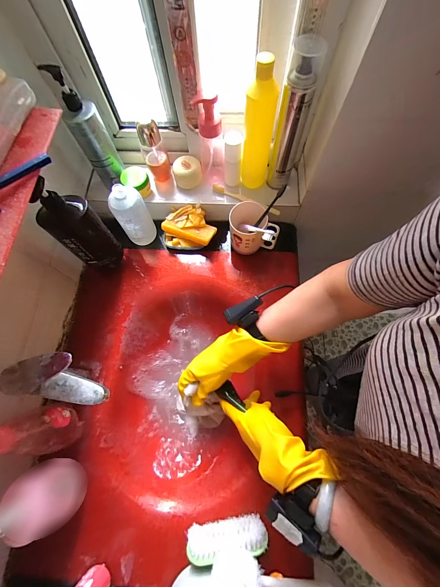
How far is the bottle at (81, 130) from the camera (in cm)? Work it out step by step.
Edges: (47, 64), (110, 189)
True size parallel to the image plane ~ 27.8 cm
Apparent size = sqrt((110 - 47)**2 + (189 - 64)**2) = 140 px
Focal length ~ 250 px
Distance from the camera = focal length * true size / apparent size = 250 * 27.8 / 140 = 49.6 cm
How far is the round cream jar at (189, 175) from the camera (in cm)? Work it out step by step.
Edges: (187, 155), (187, 190)
True size parallel to the image plane ~ 8.3 cm
Apparent size = 190 - 155 = 35 px
Distance from the camera = focal length * true size / apparent size = 250 * 8.3 / 35 = 59.3 cm
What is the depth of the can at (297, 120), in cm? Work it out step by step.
Edges: (312, 34), (277, 188)
True size parallel to the image plane ~ 30.5 cm
Apparent size = sqrt((312 - 277)**2 + (188 - 34)**2) = 158 px
Distance from the camera = focal length * true size / apparent size = 250 * 30.5 / 158 = 48.3 cm
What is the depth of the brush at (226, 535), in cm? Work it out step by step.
Edges: (185, 547), (267, 534)
True size parallel to the image plane ~ 13.4 cm
Apparent size = sqrt((267 - 185)**2 + (547 - 534)**2) = 83 px
Distance from the camera = focal length * true size / apparent size = 250 * 13.4 / 83 = 40.4 cm
